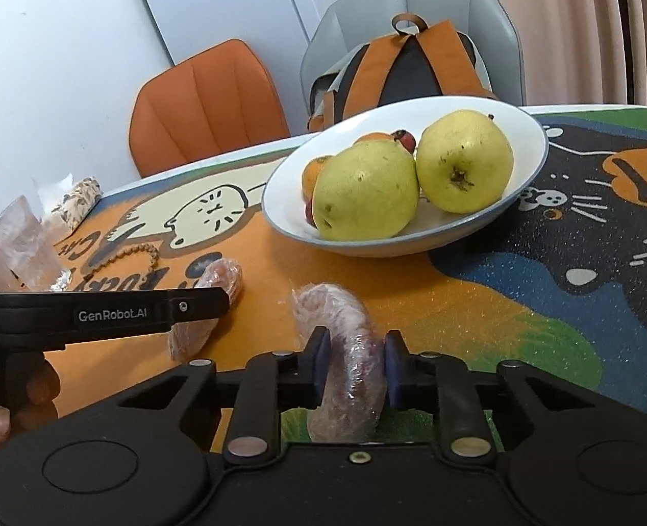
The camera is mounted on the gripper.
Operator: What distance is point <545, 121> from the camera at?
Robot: 29.8 centimetres.
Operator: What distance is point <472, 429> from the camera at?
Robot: 6.1 centimetres.
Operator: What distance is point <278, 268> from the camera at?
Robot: 27.0 centimetres.
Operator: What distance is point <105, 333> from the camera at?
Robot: 13.4 centimetres.
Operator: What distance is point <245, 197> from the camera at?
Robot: 38.7 centimetres.
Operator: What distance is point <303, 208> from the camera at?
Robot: 27.8 centimetres.
